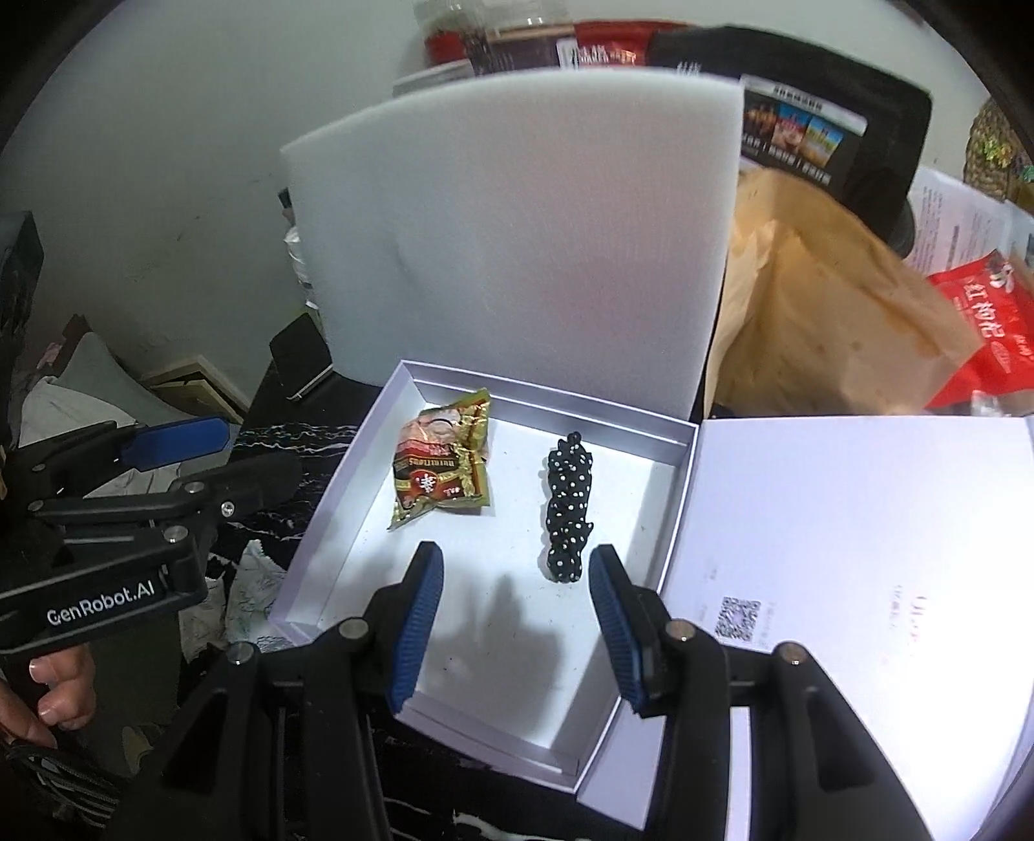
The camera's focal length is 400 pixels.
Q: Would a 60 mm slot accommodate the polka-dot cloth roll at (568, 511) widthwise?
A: Yes
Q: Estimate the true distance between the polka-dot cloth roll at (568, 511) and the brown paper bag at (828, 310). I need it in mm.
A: 200 mm
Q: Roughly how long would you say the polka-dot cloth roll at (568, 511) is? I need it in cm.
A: 10.3 cm
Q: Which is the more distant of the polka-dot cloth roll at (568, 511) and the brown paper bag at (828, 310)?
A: The polka-dot cloth roll
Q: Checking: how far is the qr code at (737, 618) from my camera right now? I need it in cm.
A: 15.2 cm
